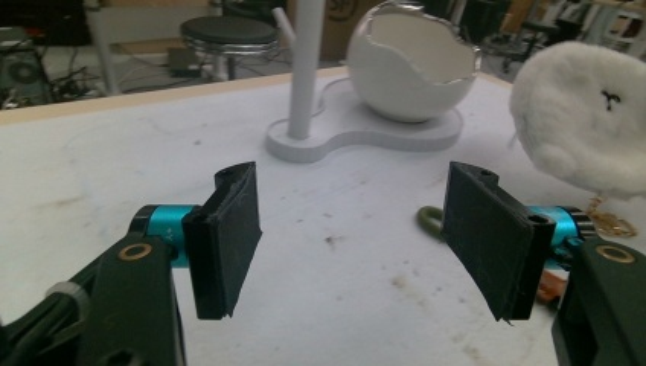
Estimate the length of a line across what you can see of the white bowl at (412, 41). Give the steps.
Real size ≈ 12.7 cm
Edge pixels: (352, 35), (465, 95)
Size in the image = √((465 - 352)² + (95 - 35)²) = 128 px
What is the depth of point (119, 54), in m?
2.119
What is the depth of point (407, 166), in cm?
31.0
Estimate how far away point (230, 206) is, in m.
0.081
